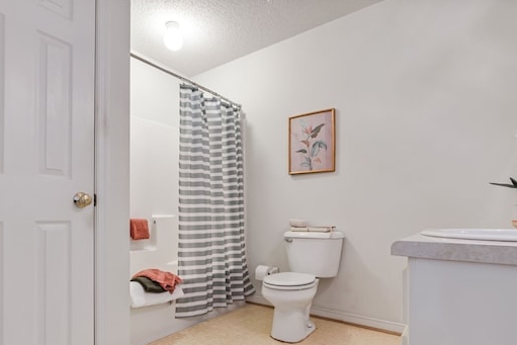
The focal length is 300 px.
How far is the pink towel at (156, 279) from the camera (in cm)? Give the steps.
Opposite edges: (133, 275), (177, 286)
Real size ≈ 30.4 cm
Size in pixels = sqrt((177 - 133)^2 + (286 - 275)^2) = 45 px
Depth = focal length * real size / size in pixels = 300 * 30.4 / 45 = 202.7 cm
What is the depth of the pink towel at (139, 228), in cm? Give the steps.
Opposite edges: (139, 218), (139, 240)
Real size ≈ 17.0 cm
Size in pixels = 240 - 218 = 22 px
Depth = focal length * real size / size in pixels = 300 * 17.0 / 22 = 231.8 cm
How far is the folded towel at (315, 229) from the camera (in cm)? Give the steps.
Opposite edges: (290, 229), (335, 229)
Real size ≈ 34.0 cm
Size in pixels = 335 - 290 = 45 px
Depth = focal length * real size / size in pixels = 300 * 34.0 / 45 = 226.7 cm
